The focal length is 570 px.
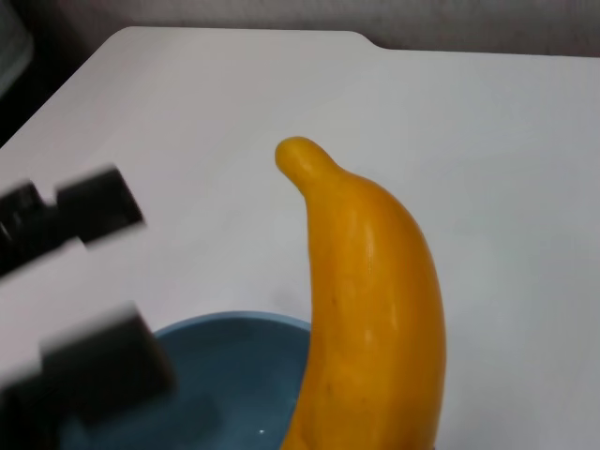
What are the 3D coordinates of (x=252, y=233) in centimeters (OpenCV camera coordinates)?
(-3.6, 0.5, 37.6)

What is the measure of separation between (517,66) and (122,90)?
0.35m

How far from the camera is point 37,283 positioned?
41.5 cm

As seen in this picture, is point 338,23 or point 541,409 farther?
point 338,23

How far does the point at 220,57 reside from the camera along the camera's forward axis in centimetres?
50.5

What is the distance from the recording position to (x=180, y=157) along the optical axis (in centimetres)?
44.5

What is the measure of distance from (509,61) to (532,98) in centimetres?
4.2

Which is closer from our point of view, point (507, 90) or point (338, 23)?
point (507, 90)

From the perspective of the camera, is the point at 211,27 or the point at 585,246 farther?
the point at 211,27

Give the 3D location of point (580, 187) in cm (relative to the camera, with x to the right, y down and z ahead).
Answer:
(15.2, -2.2, 31.8)

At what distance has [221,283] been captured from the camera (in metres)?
0.36

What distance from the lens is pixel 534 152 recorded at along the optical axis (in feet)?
1.12

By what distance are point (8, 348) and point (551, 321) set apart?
343 mm

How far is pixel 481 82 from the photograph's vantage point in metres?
0.39

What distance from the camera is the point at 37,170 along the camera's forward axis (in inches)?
19.74

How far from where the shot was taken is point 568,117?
1.132ft

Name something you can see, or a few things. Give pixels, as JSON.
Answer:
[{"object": "bowl", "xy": [224, 375]}, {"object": "banana", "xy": [375, 300]}]

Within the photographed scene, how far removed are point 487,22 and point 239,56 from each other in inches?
8.16
